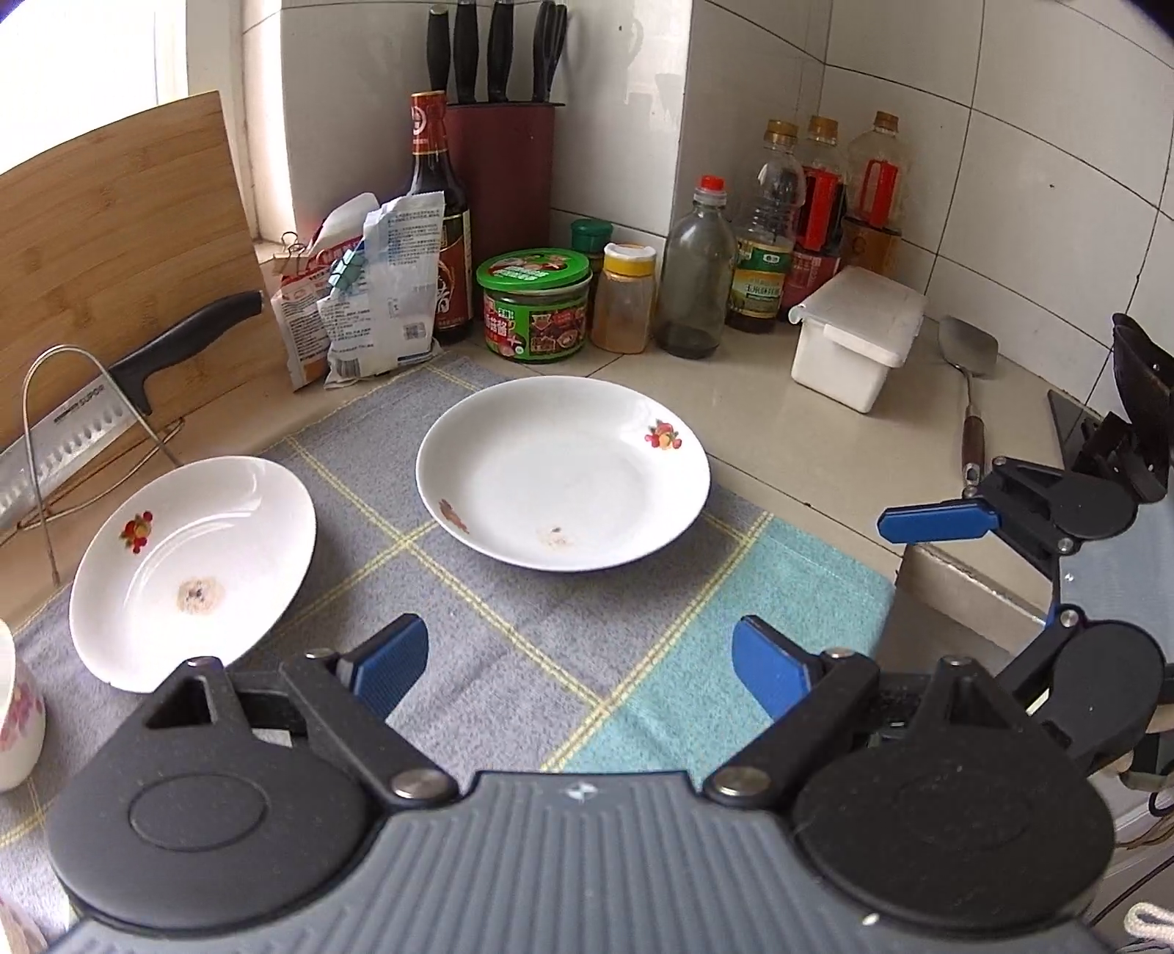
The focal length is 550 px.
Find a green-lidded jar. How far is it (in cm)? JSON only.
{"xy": [536, 289], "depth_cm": 43.3}
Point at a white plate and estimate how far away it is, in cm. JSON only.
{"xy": [540, 472], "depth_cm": 37.1}
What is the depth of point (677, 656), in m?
0.271
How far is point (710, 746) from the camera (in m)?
0.232
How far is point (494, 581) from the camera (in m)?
0.302
